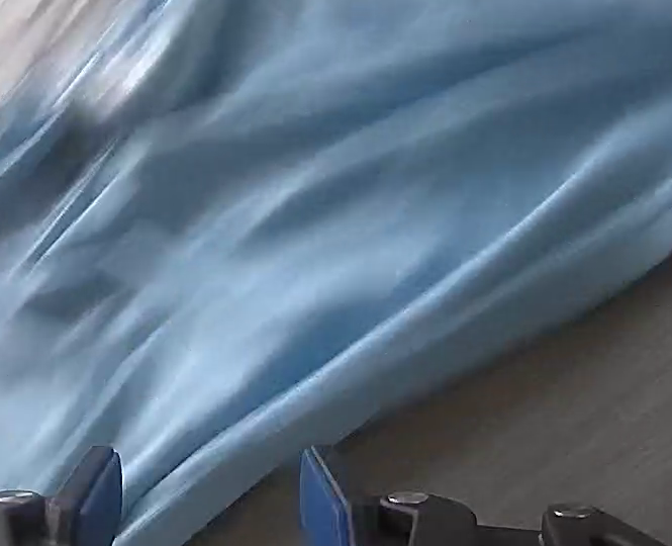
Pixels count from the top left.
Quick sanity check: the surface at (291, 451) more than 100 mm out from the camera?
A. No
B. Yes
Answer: B. Yes
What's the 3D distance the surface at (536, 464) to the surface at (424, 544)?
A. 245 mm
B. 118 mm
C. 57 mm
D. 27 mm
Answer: B. 118 mm
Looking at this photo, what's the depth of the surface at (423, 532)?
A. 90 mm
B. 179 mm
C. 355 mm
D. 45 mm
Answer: A. 90 mm
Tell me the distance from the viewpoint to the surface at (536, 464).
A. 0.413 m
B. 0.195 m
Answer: B. 0.195 m
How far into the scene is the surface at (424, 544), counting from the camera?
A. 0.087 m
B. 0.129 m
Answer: A. 0.087 m
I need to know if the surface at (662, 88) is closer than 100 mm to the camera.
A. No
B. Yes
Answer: A. No
